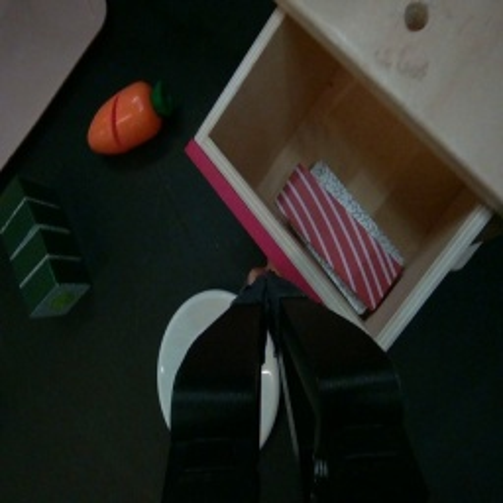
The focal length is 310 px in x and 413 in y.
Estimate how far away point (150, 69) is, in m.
0.285
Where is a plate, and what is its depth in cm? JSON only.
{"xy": [201, 309], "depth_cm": 24.2}
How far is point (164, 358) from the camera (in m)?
0.245
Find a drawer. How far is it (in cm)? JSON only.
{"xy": [291, 103], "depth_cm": 19.7}
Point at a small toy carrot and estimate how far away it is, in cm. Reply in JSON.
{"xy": [134, 114], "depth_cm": 25.2}
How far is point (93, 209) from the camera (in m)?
0.290
